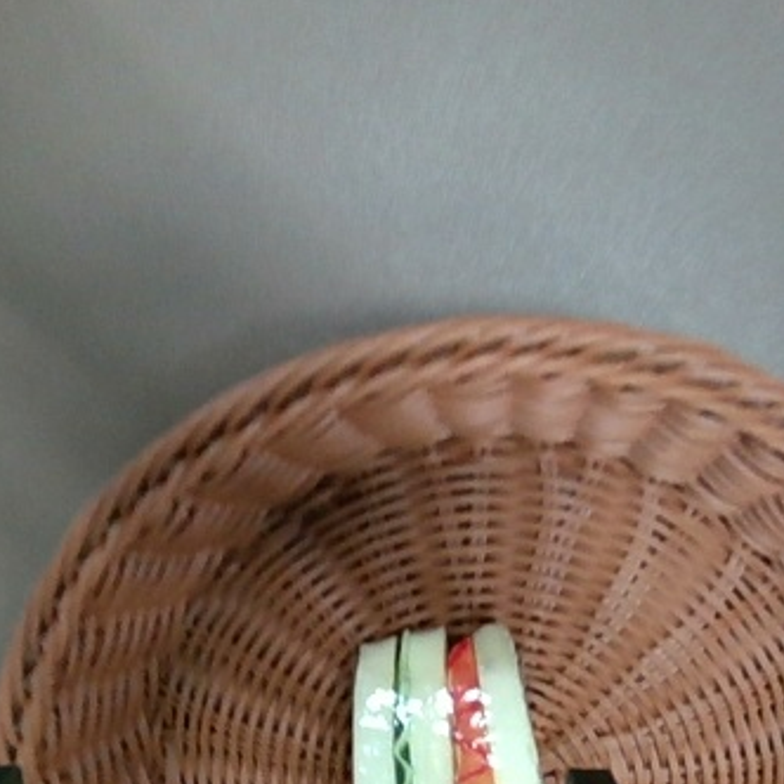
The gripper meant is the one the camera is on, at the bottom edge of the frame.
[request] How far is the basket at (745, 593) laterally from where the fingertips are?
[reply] right: 12.7 centimeters
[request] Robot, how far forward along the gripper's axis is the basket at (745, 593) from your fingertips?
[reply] about 11.6 centimeters
